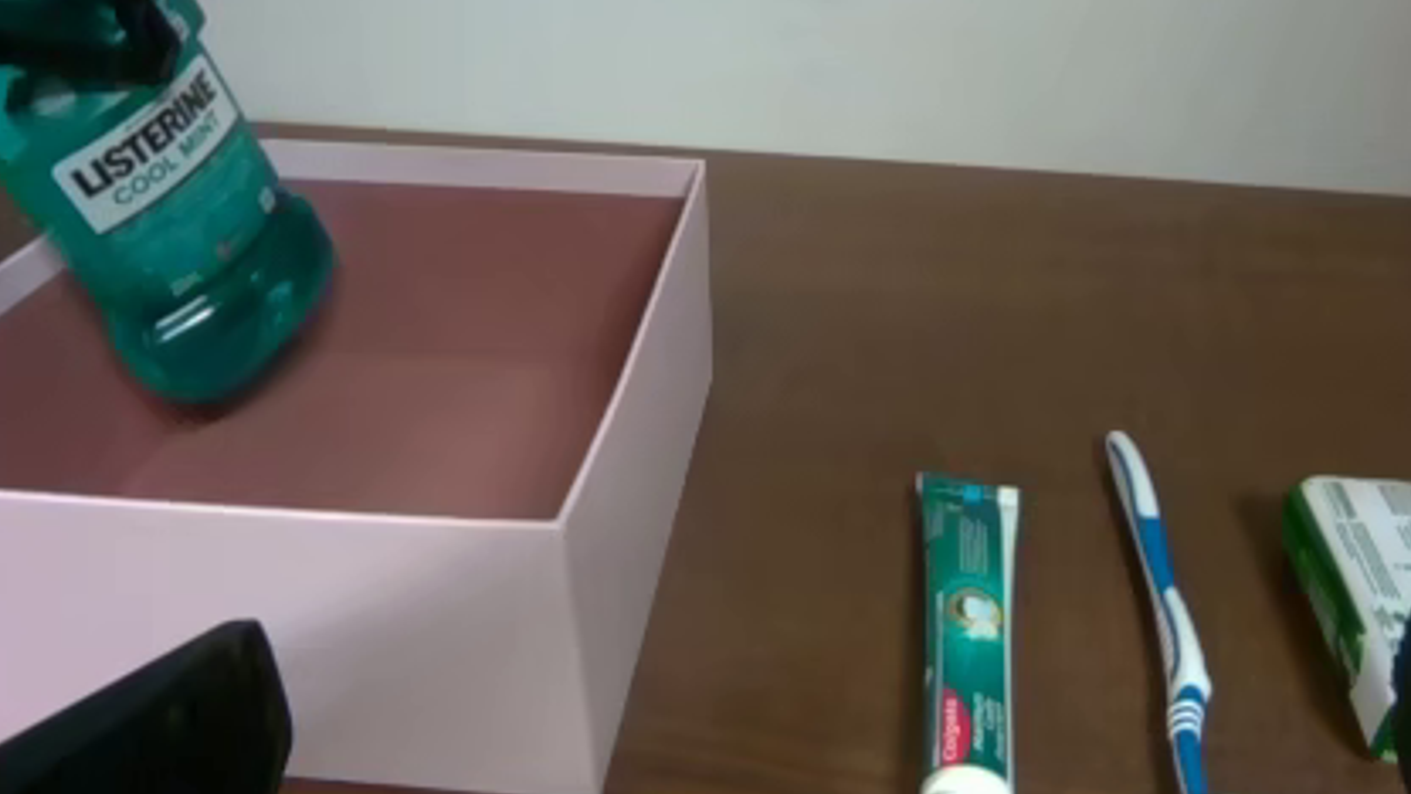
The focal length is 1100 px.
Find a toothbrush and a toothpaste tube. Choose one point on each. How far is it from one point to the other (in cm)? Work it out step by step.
Toothbrush: pixel (1134, 483), depth ≈ 36.8 cm
Toothpaste tube: pixel (968, 514), depth ≈ 34.9 cm
Offset in the image plane ≈ 5.9 cm
Depth offset = 36.8 − 34.9 = 1.9 cm
Distance = √(offset in the image plane² + depth offset²) = √(5.9² + 1.9²) = 6.2 cm
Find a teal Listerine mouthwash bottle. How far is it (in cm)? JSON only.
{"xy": [130, 164], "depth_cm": 31.4}
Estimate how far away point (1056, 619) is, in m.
0.331
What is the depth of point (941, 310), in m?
0.488
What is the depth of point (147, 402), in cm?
38.4
